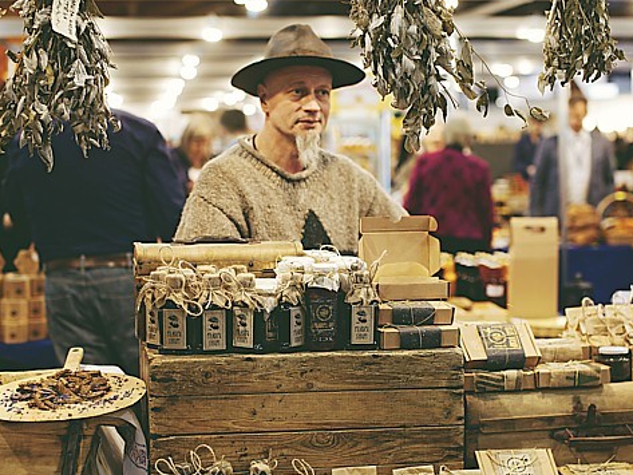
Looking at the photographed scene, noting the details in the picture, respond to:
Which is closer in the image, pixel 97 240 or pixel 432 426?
pixel 432 426

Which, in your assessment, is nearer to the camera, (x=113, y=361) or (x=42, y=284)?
(x=113, y=361)

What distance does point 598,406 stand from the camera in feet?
8.34

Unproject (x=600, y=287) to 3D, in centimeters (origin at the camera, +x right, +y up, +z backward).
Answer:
(193, -34, -722)

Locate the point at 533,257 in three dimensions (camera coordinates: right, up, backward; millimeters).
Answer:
(961, -89, -4714)

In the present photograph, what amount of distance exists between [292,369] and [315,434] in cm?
16

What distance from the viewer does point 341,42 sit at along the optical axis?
9.17m

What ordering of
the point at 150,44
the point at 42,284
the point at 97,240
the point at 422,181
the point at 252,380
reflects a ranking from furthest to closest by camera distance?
the point at 150,44 → the point at 422,181 → the point at 42,284 → the point at 97,240 → the point at 252,380

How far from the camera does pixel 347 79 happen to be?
3.53 metres

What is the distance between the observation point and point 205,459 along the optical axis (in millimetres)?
2294

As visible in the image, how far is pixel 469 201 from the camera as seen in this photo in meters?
6.76

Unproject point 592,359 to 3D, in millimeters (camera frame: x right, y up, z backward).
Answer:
(693, -306, -2671)

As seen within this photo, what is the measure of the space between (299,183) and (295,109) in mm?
234

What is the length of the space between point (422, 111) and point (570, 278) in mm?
5094

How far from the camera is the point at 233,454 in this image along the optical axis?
91.2 inches

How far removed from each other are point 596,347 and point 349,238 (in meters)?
0.97

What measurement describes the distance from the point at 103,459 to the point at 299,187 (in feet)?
3.90

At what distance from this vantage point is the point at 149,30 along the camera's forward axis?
7027 millimetres

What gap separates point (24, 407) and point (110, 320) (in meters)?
1.95

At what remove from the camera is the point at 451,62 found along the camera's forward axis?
241 cm

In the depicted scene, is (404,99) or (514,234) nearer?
(404,99)

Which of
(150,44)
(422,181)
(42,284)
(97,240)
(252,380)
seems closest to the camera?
(252,380)

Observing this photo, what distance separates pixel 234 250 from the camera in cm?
263
